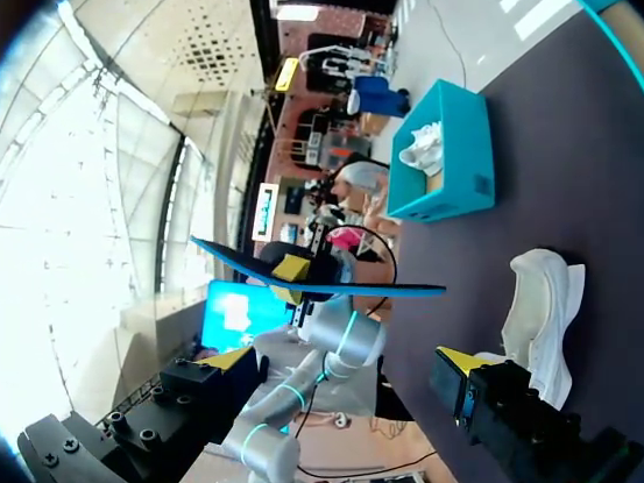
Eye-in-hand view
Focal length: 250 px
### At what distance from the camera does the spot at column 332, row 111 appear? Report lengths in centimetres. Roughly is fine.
606

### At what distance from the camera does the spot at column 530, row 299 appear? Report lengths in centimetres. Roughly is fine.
24

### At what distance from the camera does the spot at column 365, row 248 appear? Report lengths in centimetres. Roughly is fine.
356

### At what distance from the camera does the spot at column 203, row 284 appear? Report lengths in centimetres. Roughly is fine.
615

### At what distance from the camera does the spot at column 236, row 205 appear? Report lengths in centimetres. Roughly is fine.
697

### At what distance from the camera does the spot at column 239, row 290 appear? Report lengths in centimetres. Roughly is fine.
160

